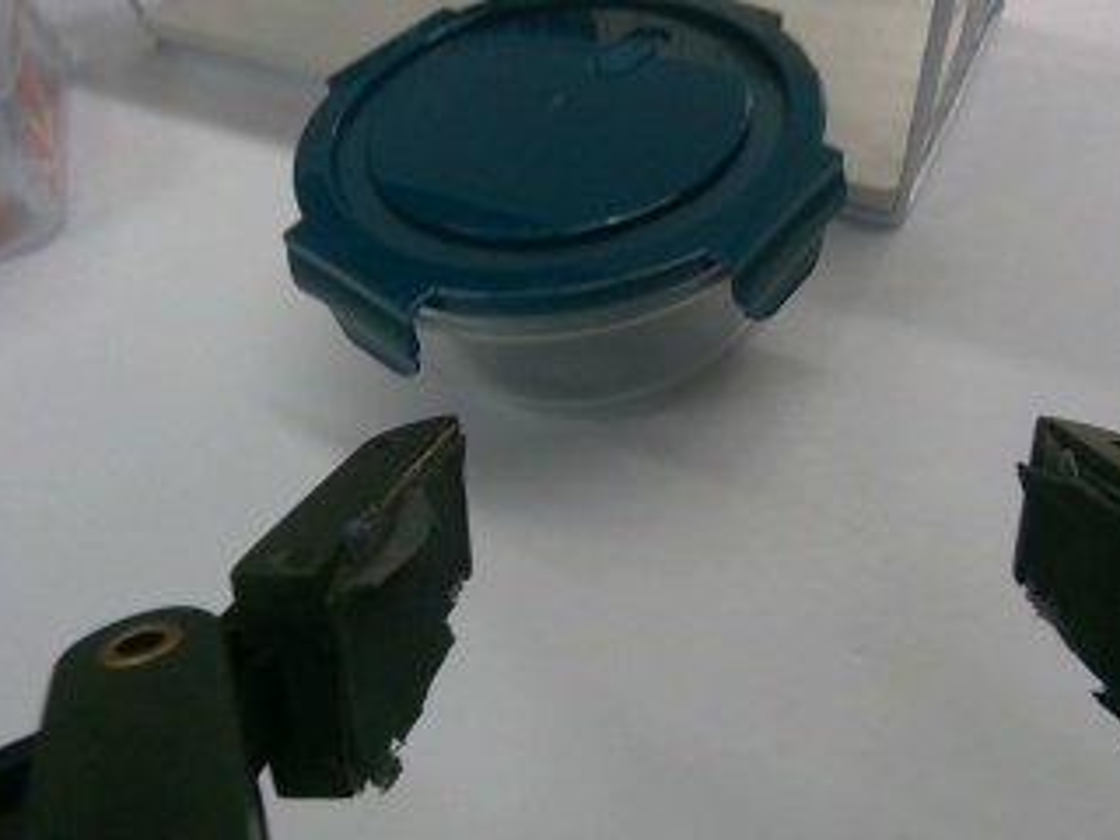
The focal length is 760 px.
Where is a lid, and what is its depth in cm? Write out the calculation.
Location: (561, 155)
Opposite edges: (303, 210), (822, 128)
Span in pixels = sqrt((822 - 303)^2 + (210 - 128)^2) = 525 px
Physical span ≈ 13.6 cm
Depth = focal length * physical span / span in pixels = 760 * 13.6 / 525 = 19.7 cm
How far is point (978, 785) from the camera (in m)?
0.168
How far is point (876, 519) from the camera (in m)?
0.208
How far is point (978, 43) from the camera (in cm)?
32.4
